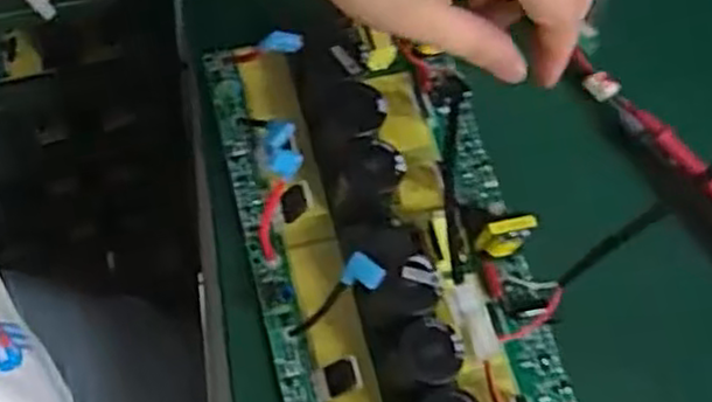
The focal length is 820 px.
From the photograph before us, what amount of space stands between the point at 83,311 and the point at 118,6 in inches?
9.92

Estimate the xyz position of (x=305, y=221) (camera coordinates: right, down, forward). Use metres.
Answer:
(-0.027, 0.011, 0.431)

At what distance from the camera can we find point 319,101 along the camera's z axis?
41.1 cm

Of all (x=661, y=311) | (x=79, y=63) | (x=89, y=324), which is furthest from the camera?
(x=79, y=63)

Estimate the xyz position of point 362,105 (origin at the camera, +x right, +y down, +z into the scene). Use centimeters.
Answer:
(0.2, -4.6, 40.2)

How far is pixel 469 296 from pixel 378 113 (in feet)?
0.318

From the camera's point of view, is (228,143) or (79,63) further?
(79,63)

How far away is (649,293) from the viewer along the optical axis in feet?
1.495

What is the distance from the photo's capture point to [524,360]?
0.420 metres

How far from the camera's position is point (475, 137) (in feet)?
1.509

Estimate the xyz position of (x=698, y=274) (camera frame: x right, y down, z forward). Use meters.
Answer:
(0.177, 0.039, 0.458)

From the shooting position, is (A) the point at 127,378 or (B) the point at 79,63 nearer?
(A) the point at 127,378

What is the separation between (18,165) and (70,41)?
178 millimetres

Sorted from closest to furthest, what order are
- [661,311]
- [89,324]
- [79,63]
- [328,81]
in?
1. [328,81]
2. [661,311]
3. [89,324]
4. [79,63]

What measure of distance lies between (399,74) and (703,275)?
191 mm

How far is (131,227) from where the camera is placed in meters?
0.957

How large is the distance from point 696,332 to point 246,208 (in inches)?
9.50

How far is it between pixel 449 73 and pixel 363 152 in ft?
0.311

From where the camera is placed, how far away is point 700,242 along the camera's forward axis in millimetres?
461

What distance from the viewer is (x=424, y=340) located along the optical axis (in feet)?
1.189

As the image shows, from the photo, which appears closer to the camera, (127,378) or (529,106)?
(529,106)

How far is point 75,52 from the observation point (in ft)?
2.191

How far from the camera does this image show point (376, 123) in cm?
40.2
